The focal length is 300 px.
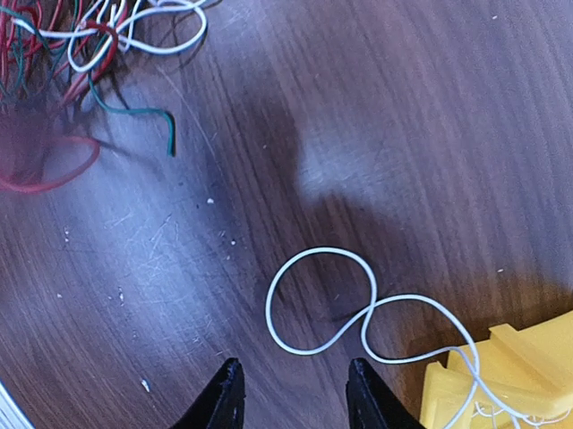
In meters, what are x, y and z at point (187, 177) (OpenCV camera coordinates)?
(-0.048, -0.017, 0.136)

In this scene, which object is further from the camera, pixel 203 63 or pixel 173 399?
pixel 173 399

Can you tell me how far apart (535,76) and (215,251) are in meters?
0.210

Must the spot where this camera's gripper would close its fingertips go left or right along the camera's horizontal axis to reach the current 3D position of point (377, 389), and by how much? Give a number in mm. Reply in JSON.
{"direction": "right", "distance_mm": 22}

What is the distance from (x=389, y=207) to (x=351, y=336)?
6.9 centimetres

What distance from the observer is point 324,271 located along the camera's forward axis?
0.142m

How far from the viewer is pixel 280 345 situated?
0.484 ft

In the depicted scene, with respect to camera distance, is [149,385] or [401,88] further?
[149,385]

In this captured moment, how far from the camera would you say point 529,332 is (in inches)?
5.44

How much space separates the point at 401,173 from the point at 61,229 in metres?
0.185

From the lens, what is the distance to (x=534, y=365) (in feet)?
0.332

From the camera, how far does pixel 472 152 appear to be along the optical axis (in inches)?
5.32

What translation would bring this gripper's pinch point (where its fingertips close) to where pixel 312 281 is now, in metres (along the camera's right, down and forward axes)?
(0.008, -0.021, 0.051)

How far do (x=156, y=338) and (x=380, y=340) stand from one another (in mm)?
123

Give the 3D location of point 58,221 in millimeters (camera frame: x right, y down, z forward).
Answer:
(-133, 5, 139)

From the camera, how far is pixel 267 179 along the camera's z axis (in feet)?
0.448

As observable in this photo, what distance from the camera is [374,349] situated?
149mm

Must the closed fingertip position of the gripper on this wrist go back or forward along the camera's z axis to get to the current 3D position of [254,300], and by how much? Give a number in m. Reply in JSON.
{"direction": "forward", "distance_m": 0.052}

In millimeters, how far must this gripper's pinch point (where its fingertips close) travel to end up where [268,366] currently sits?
66

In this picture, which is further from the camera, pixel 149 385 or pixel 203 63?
pixel 149 385

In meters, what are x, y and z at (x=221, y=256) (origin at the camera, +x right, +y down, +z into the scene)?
(-0.033, 0.021, 0.141)

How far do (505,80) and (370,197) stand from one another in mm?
108

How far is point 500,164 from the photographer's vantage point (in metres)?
0.136

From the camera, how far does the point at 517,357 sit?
0.368 feet

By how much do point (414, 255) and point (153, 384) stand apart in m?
0.168
